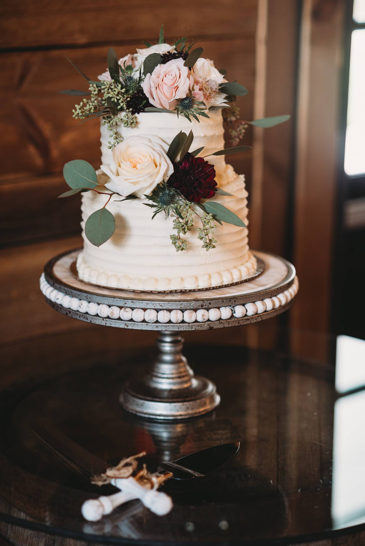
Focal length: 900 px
The depth of the metal rim of cake stand at (x=169, y=362) is 121 centimeters.
In this image, the depth of the white beaded trim on stand at (x=164, y=312) is roughly 102 centimeters.
Looking through the camera, the silver pedestal cake stand at (x=171, y=321) is about 102 centimeters away.
The camera is separated from the spot at pixel (x=155, y=236) by 107 centimeters.
From the metal rim of cake stand at (x=169, y=362) to the silver pedestal cake stand at (x=171, y=321) it is 20 centimeters.
Measured from the camera, the spot at pixel (x=126, y=223) is 108 centimeters away.
Taking depth into account, the white beaded trim on stand at (x=164, y=312) and the spot at pixel (x=278, y=450) are 22 centimeters apart.
